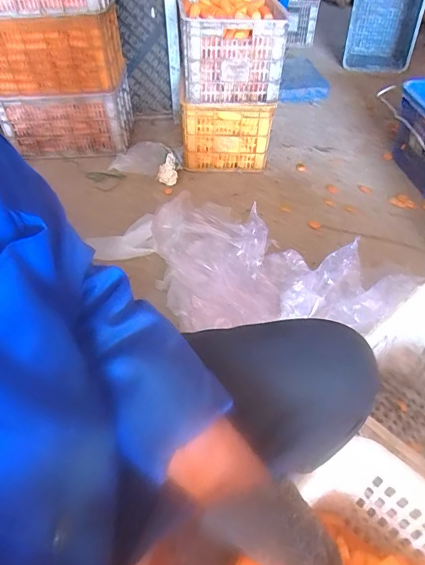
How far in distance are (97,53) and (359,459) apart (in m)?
1.649

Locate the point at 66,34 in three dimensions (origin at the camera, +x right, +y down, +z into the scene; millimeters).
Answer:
(-542, -920, 1529)

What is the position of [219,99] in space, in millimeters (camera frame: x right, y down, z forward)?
(25, -682, 1536)

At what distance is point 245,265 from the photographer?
101.3 centimetres

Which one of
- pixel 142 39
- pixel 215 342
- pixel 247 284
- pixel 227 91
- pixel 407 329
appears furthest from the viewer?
pixel 142 39

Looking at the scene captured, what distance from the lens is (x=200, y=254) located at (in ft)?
3.402

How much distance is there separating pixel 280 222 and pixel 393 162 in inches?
23.54

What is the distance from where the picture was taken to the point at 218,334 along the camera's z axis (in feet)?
1.640

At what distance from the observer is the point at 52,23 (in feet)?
4.985

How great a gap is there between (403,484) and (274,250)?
0.653 metres

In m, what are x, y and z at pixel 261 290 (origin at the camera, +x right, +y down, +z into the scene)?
(0.122, 0.020, 1.026)

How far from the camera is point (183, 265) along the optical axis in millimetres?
1058

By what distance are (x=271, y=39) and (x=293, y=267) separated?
920mm

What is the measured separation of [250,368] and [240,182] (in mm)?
1282

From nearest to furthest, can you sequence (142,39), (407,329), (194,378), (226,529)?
(226,529), (194,378), (407,329), (142,39)

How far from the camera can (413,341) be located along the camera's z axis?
89.8 centimetres

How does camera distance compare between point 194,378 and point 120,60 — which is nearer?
point 194,378

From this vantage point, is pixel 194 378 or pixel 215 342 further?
pixel 215 342

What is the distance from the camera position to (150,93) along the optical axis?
2.051m

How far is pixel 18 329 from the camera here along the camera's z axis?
0.246 m

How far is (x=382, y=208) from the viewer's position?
150.5cm

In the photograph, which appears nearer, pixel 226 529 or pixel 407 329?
pixel 226 529

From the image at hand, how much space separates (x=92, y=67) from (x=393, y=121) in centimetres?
129.1
